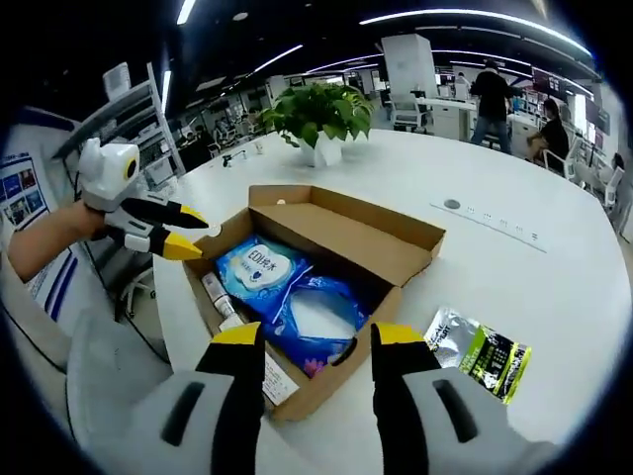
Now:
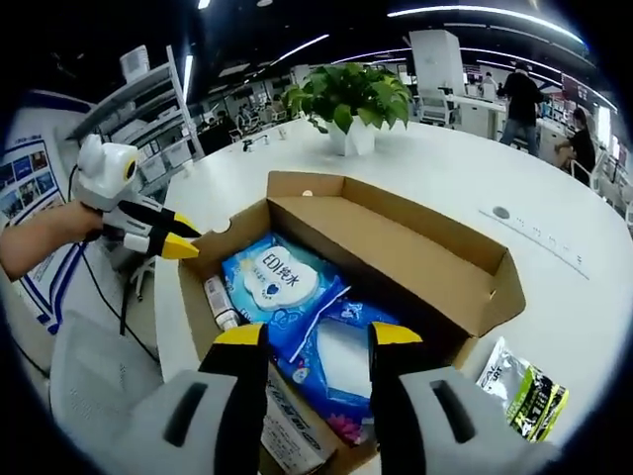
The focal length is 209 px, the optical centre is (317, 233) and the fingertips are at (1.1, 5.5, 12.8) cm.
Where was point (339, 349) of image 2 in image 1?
[306, 307]
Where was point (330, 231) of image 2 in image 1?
[300, 229]
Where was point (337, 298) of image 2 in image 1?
[303, 274]
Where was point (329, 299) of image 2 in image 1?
[298, 275]
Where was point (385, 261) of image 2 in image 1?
[343, 247]
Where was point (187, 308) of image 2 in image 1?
[194, 292]
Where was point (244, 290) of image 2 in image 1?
[235, 279]
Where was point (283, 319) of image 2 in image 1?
[266, 295]
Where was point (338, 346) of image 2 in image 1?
[305, 305]
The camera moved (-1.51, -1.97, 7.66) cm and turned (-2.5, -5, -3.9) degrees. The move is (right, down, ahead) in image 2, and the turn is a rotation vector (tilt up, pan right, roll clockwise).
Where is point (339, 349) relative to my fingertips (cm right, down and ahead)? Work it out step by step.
Same point in image 1: (306, 307)
Lens distortion: too large to triangulate
Depth by eye ~ 15.2 cm
Right of the camera ~ 1.9 cm
Down from the camera ~ 9.5 cm
From the fingertips = (right, down, depth) - fingertips = (1.9, 9.5, 15.2) - (1.1, 5.5, 12.8) = (0.8, 4.0, 2.4) cm
Is that point where the fingertips would close? no
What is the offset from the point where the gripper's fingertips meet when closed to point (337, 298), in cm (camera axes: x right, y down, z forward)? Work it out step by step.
Same point in image 1: (303, 274)
Lens distortion: small
Corrected for the turn = (303, 274) rotated by (2.5, 5, 3.9) degrees = (319, 264)
Disparity in y = 264 - 298 = -34 px
Pixels from centre = 264 - 233 = 31 px
Depth = (focal length * move down - pixels from centre * move ahead) / disparity = (209 * (-1.97) - 31 * 7.66) / (-34) = (-411.73 - 237.46) / (-34) = -649.19 / (-34) = 19.1 cm
Right of the camera ~ 1.9 cm
Down from the camera ~ 6.1 cm
From the fingertips = (right, down, depth) - fingertips = (1.9, 6.1, 19.1) - (1.1, 5.5, 12.8) = (0.8, 0.6, 6.3) cm
Is that point where the fingertips would close? no
